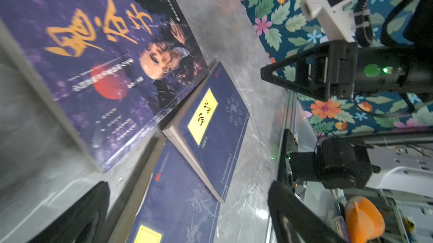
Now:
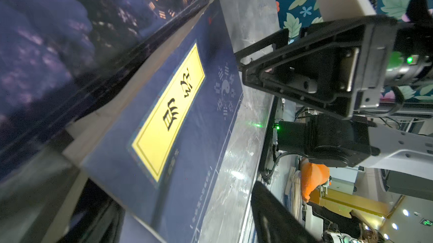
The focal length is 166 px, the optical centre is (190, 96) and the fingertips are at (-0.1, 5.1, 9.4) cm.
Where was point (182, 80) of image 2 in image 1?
[204, 105]
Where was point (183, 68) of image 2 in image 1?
[204, 100]
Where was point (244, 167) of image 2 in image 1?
[257, 188]
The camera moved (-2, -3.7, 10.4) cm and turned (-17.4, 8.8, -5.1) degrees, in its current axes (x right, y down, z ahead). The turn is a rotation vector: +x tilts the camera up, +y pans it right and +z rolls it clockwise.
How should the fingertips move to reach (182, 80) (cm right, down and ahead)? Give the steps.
Match in image 1: (204, 105)
Lens distortion: small, but non-square pixels can throw off triangulation
Depth ≈ 11.2 cm
Right of the camera = (x - centre x) × depth / focal length = (182 - 190) × 11.2 / 166 = -0.5 cm
Down from the camera = (y - centre y) × depth / focal length = (80 - 96) × 11.2 / 166 = -1.1 cm
Offset = (right, down, depth) - fingertips = (-0.5, -1.1, 11.2) - (-0.1, 5.1, 9.4) = (-0.4, -6.2, 1.8) cm
If I closed now, would that point be between the fingertips? no
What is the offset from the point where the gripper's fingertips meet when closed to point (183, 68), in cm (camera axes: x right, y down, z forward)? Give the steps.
Match in image 1: (204, 100)
Lens distortion: small, but non-square pixels can throw off triangulation
Depth ≈ 11.2 cm
Right of the camera = (x - centre x) × depth / focal length = (183 - 190) × 11.2 / 166 = -0.5 cm
Down from the camera = (y - centre y) × depth / focal length = (68 - 96) × 11.2 / 166 = -1.9 cm
Offset = (right, down, depth) - fingertips = (-0.5, -1.9, 11.2) - (-0.1, 5.1, 9.4) = (-0.4, -7.0, 1.8) cm
If I closed now, would that point be between the fingertips? no
